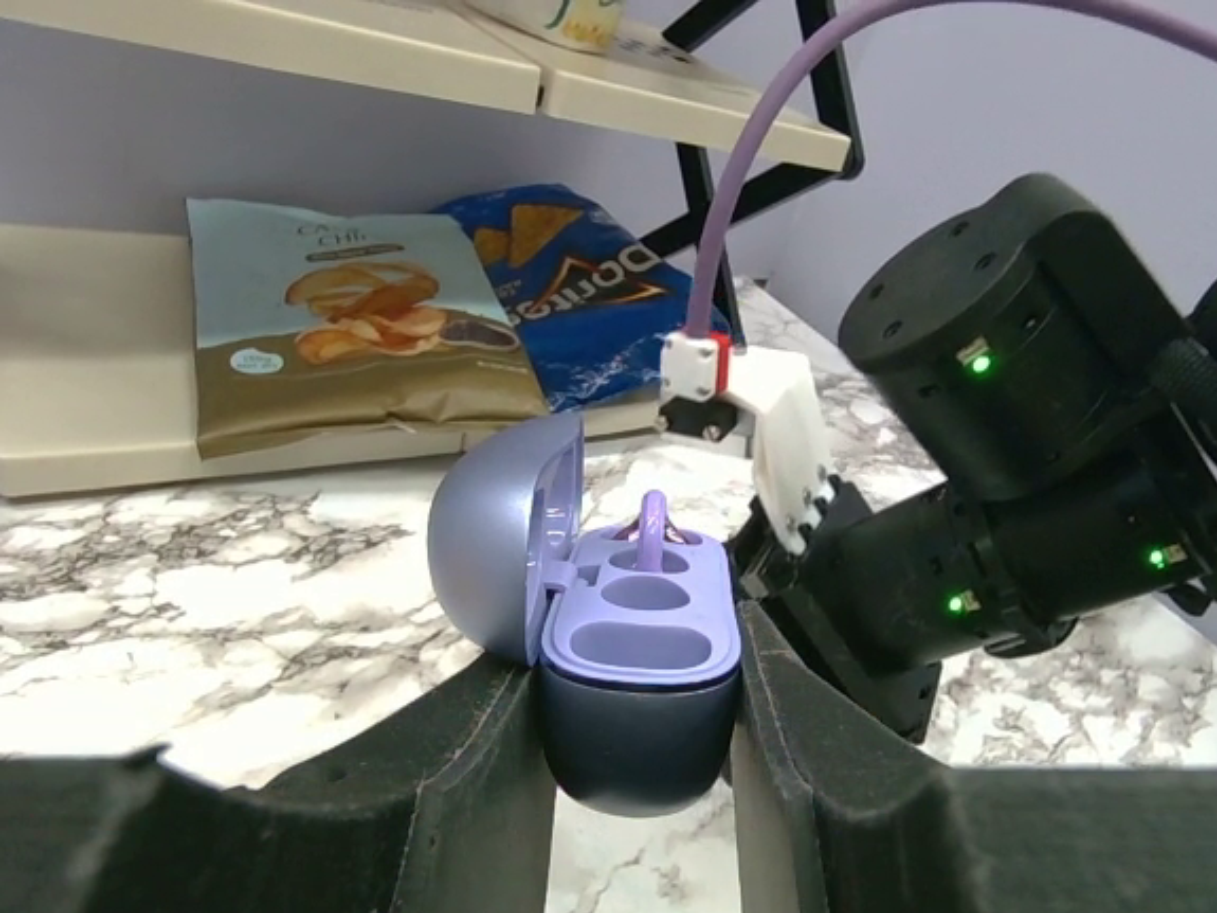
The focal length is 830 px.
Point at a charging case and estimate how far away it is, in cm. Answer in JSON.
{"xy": [631, 651], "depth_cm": 11.2}
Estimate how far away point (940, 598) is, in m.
0.264
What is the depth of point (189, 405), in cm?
43.8
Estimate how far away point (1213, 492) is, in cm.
23.2
